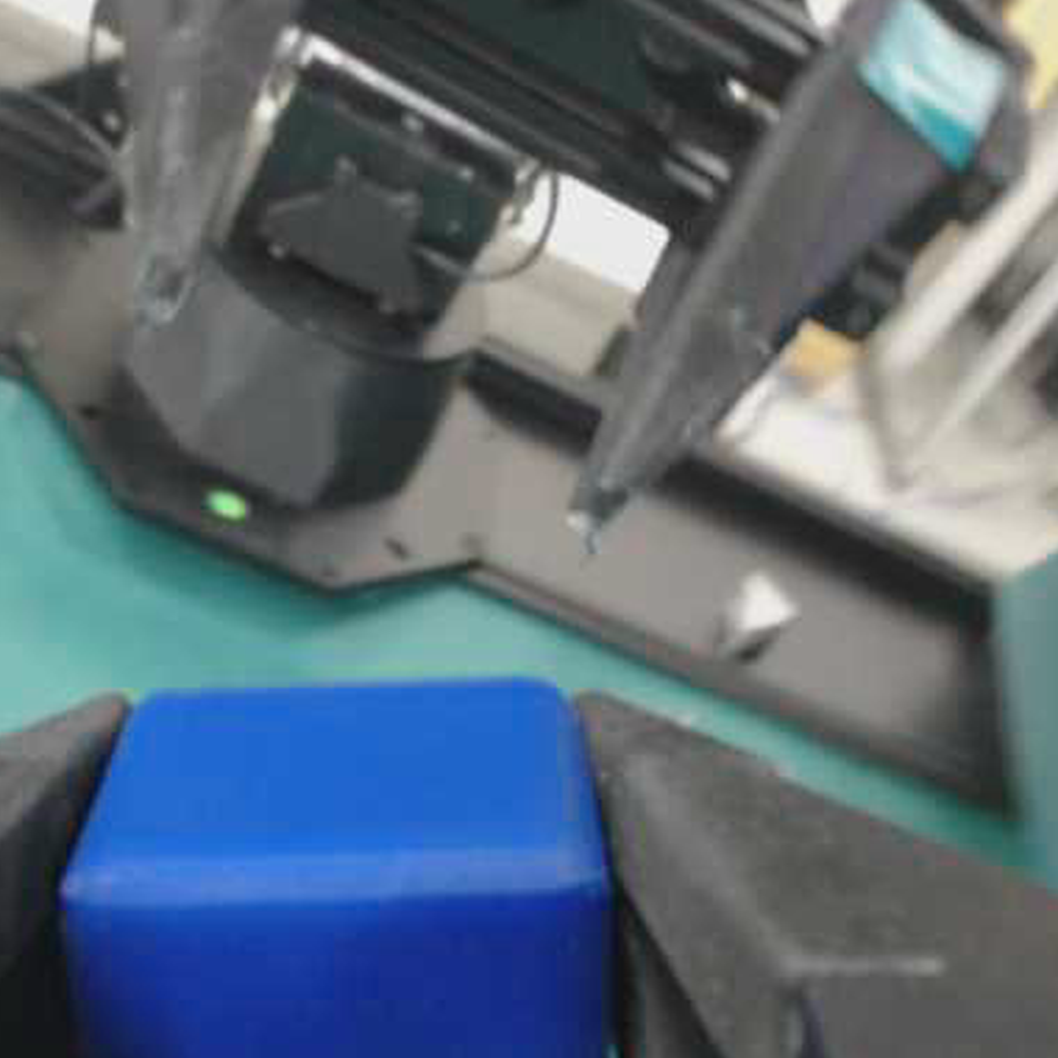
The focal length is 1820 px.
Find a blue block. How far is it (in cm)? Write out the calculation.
Location: (338, 892)
Edges: (70, 981), (608, 981)
Size in pixels = 608 - 70 = 538 px
True size ≈ 3.7 cm
Depth = focal length * true size / size in pixels = 1820 * 3.7 / 538 = 12.5 cm
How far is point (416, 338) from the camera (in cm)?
62.5
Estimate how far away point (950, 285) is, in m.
1.669
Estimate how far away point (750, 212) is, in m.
0.270
